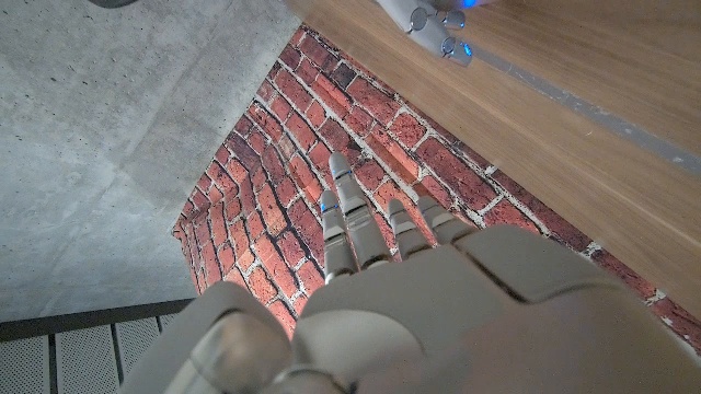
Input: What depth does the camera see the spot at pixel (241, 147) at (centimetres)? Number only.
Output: 92.6
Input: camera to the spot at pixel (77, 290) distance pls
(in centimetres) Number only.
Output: 104.5
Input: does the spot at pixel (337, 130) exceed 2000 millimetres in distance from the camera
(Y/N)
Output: N
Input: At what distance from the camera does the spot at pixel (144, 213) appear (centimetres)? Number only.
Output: 101.0
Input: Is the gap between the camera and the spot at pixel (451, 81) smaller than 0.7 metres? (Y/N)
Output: Y
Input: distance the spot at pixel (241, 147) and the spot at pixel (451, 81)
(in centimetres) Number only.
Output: 78.2
